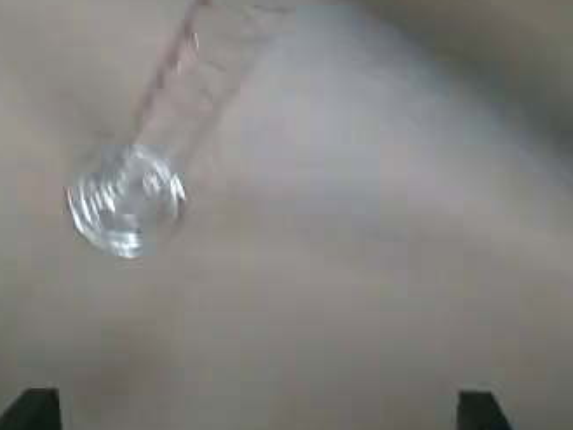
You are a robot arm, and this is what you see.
<question>Looking from the camera, how much further away is pixel (x=533, y=345) than pixel (x=274, y=333)? Reply in plain English.</question>
<answer>About 7.5 cm further away.</answer>
<question>Looking from the camera, how much further away is pixel (x=295, y=35) than pixel (x=87, y=82)? Reply in plain English.</question>
<answer>About 7.8 cm further away.</answer>
<question>What depth does the camera see pixel (x=303, y=267) at? Reply in plain English.</question>
<answer>40.1 cm from the camera.</answer>
<question>Q: distance between pixel (x=411, y=361) and pixel (x=533, y=345)? Reply in plain English.</question>
<answer>Somewhere around 10.1 cm.</answer>
<question>From this vantage point, how far off is pixel (x=411, y=361)? Reply in plain English.</question>
<answer>Approximately 40.9 cm.</answer>
